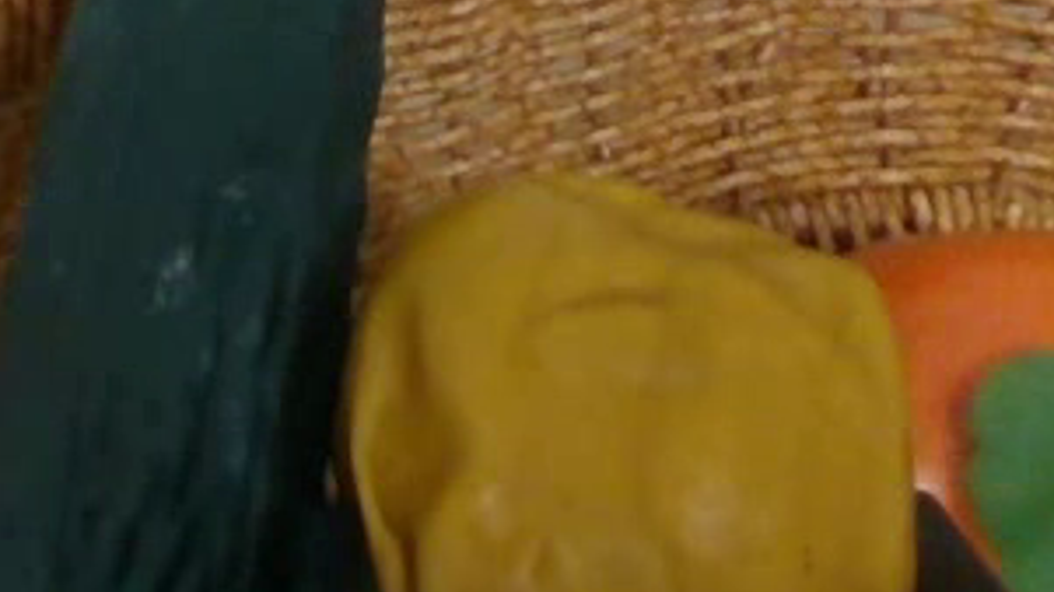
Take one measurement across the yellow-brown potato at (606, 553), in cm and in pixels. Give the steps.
Actual span ≈ 4.2 cm
Edge pixels: (372, 553), (912, 553)
Span in pixels = 912 − 372 = 540 px
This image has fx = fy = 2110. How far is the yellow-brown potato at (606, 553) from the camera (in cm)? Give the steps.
Distance = focal length × actual span / span in pixels = 2110 × 4.2 / 540 = 16.4 cm
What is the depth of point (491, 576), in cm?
16.1
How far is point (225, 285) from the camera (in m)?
0.201
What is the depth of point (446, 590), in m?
0.162
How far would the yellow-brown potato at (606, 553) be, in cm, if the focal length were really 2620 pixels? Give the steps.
Distance = focal length × actual span / span in pixels = 2620 × 4.2 / 540 = 20.4 cm
